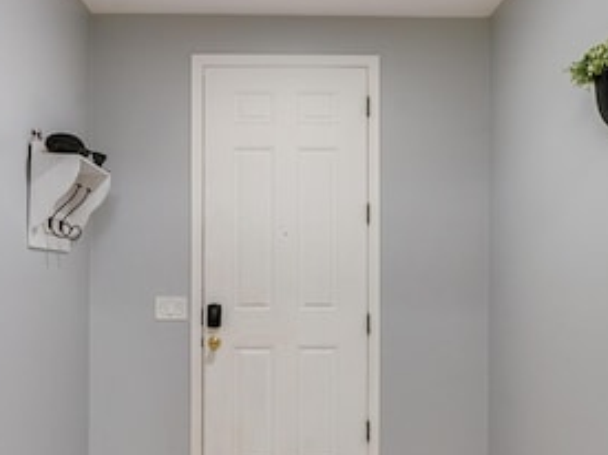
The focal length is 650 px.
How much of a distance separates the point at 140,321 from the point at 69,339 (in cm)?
44

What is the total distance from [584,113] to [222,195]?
5.96ft

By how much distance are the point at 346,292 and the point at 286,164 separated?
755 millimetres

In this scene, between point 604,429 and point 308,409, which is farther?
point 308,409

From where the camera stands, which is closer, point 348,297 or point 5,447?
point 5,447

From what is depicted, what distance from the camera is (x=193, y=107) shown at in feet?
11.3

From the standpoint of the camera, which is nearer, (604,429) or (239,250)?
(604,429)

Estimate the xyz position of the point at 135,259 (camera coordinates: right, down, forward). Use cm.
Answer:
(-90, 17, 341)

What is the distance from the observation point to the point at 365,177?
3.47m

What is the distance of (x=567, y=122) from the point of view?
8.27ft

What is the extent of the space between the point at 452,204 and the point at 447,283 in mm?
426

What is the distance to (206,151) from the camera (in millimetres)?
3437

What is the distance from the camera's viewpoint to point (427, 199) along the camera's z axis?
11.4ft

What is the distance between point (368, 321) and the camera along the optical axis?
11.3ft

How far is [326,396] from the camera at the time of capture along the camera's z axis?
3.43 m

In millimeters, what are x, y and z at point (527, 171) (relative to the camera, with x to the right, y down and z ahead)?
(1005, -255, 2946)

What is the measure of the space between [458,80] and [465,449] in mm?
1969

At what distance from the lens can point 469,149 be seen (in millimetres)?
3492

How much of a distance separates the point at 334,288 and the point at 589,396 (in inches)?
57.1

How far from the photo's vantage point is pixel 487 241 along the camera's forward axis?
11.4 feet

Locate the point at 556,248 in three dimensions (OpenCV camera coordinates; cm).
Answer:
(101, 8, 261)
